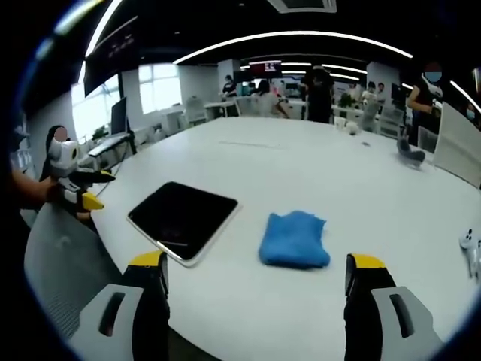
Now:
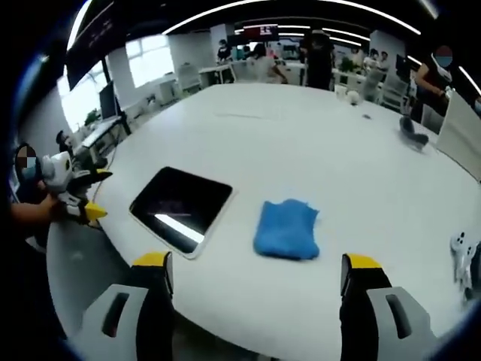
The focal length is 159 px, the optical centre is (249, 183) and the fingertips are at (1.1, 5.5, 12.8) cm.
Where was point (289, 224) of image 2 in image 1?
[296, 233]
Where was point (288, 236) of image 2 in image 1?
[296, 244]
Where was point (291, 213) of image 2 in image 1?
[298, 224]
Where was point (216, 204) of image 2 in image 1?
[219, 216]
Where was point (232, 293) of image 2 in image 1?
[233, 305]
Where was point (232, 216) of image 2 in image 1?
[236, 230]
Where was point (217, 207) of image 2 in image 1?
[220, 220]
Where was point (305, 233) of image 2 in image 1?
[313, 241]
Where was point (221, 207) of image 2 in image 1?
[224, 220]
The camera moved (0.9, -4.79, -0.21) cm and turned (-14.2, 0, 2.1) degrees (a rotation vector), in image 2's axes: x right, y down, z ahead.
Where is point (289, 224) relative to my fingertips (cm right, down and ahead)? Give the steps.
Same point in image 1: (296, 233)
Lens distortion: small
Without the rotation = (296, 233) rotated by (14.2, 0, -2.1) degrees = (295, 190)
Shift in y = 190 − 224 = -34 px
Pixels from centre = 190 − 183 = 7 px
Depth = (focal length × move down − pixels from centre × move ahead) / shift = (159 × (-4.79) − 7 × (-0.21)) / (-34) = (-761.61 − (-1.47)) / (-34) = -760.14 / (-34) = 22.4 cm
Right of the camera ≈ 5.9 cm
Down from the camera ≈ 6.1 cm
From the fingertips = (right, down, depth) − fingertips = (5.9, 6.1, 22.4) − (1.1, 5.5, 12.8) = (4.8, 0.6, 9.6) cm
Would closing now pinch that exact spot? no
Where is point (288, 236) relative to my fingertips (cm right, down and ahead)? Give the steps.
Same point in image 1: (296, 244)
Lens distortion: small
Without the rotation = (296, 244) rotated by (14.2, 0, -2.1) degrees = (295, 200)
Shift in y = 200 − 236 = -36 px
Pixels from centre = 200 − 183 = 17 px
Depth = (focal length × move down − pixels from centre × move ahead) / shift = (159 × (-4.79) − 17 × (-0.21)) / (-36) = (-761.61 − (-3.57)) / (-36) = -758.04 / (-36) = 21.1 cm
Right of the camera ≈ 5.5 cm
Down from the camera ≈ 7.5 cm
From the fingertips = (right, down, depth) − fingertips = (5.5, 7.5, 21.1) − (1.1, 5.5, 12.8) = (4.4, 2.0, 8.3) cm
Would closing now pinch that exact spot? no
